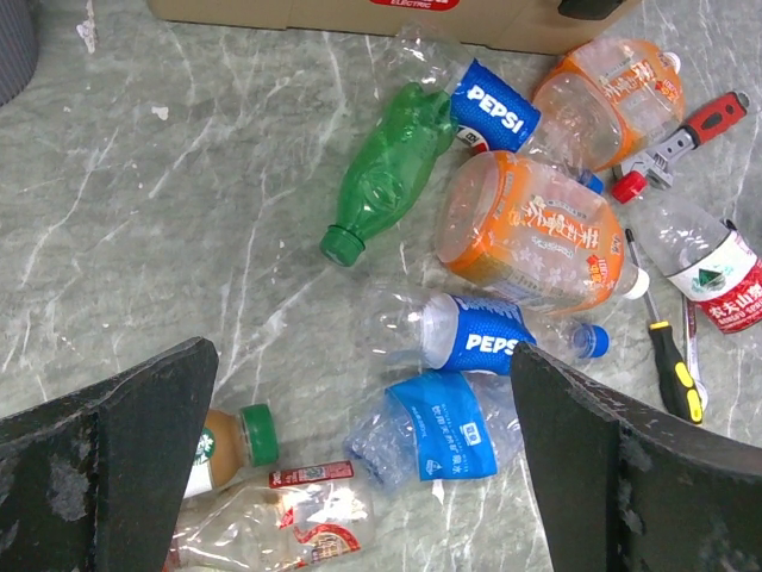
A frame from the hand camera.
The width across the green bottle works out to 5.7 centimeters.
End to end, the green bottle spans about 16.1 centimeters.
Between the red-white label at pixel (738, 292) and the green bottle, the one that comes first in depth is the green bottle.
